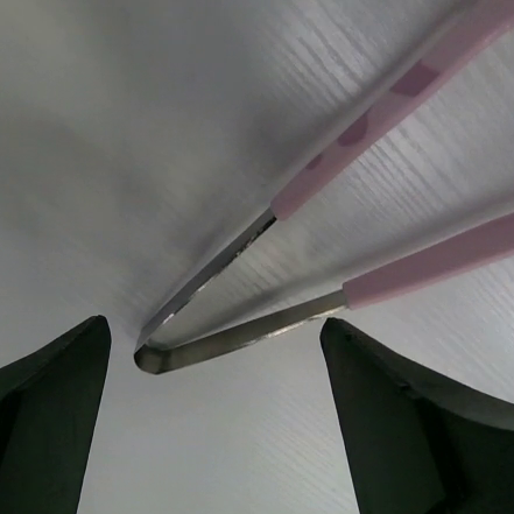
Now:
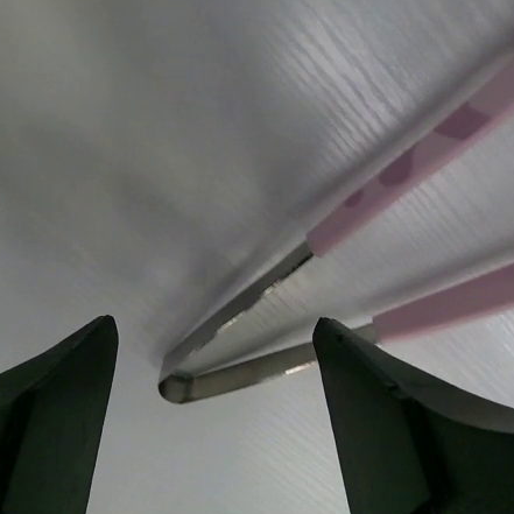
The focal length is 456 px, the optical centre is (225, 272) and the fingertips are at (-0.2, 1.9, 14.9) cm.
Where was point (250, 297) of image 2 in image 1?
[219, 264]
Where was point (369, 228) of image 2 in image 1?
[332, 191]
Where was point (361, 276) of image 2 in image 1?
[330, 242]
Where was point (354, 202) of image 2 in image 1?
[315, 164]
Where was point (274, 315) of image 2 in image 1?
[245, 284]
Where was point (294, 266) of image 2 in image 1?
[259, 231]
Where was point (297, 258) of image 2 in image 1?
[262, 223]
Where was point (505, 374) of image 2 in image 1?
[480, 342]
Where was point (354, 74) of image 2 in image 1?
[311, 37]
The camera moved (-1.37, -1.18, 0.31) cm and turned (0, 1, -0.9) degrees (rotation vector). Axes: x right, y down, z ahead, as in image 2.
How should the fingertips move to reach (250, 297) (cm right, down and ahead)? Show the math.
Match in image 1: (219, 264)
Lens distortion: small
With the camera's turn undone = (219, 264) rotated by (0, -1, 0.9) degrees = (211, 264)
Shift in x = 211 - 250 = -39 px
Pixels from centre = 211 - 225 = -14 px
Depth = (focal length * move right - pixels from centre * move ahead) / shift = (456 * (-1.37) - (-14) * 0.31) / (-39) = (-624.72 - (-4.34)) / (-39) = -620.38 / (-39) = 15.9 cm
Right of the camera = (x - centre x) * depth / focal length = (250 - 225) * 15.9 / 456 = 0.9 cm
Down from the camera = (y - centre y) * depth / focal length = (297 - 272) * 15.9 / 456 = 0.9 cm
Offset = (right, down, depth) - fingertips = (0.9, 0.9, 15.9) - (-0.2, 1.9, 14.9) = (1.1, -1.0, 1.0) cm
Between the fingers? maybe
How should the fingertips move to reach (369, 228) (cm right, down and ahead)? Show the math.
Match in image 1: (332, 191)
Lens distortion: small
With the camera's turn undone = (332, 191) rotated by (0, -1, 0.9) degrees = (325, 193)
Shift in x = 325 - 369 = -44 px
Pixels from centre = 325 - 225 = 100 px
Depth = (focal length * move right - pixels from centre * move ahead) / shift = (456 * (-1.37) - 100 * 0.31) / (-44) = (-624.72 - 31) / (-44) = -655.72 / (-44) = 14.9 cm
Right of the camera = (x - centre x) * depth / focal length = (369 - 225) * 14.9 / 456 = 4.7 cm
Down from the camera = (y - centre y) * depth / focal length = (228 - 272) * 14.9 / 456 = -1.4 cm
Offset = (right, down, depth) - fingertips = (4.7, -1.4, 14.9) - (-0.2, 1.9, 14.9) = (4.9, -3.3, 0.0) cm
Between the fingers? no
